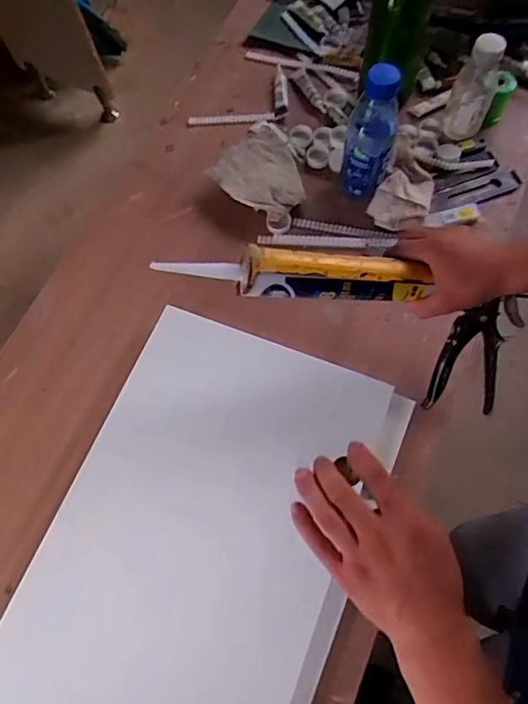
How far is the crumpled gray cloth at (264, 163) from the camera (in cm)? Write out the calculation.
Edges: (237, 142), (288, 211)
Actual size ≈ 13.1 cm
Size in pixels = √((288 − 237)² + (211 − 142)²) = 86 px
Focal length ≈ 530 px
Depth = focal length × actual size ÷ size in pixels = 530 × 13.1 ÷ 86 = 80.7 cm
